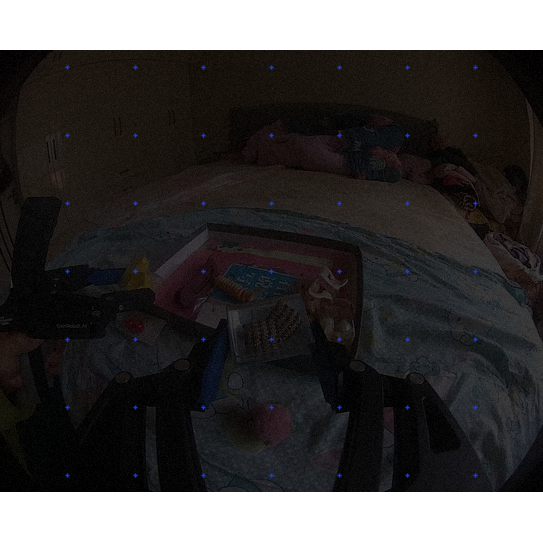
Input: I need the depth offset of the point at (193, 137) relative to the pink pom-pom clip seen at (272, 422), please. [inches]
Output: 88.3
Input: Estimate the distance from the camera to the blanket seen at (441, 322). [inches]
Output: 8.4
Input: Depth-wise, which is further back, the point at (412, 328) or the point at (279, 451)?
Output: point at (412, 328)
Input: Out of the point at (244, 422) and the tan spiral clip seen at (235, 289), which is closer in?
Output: point at (244, 422)
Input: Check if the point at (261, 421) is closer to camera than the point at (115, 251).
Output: yep
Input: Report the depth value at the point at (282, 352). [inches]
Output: 3.9
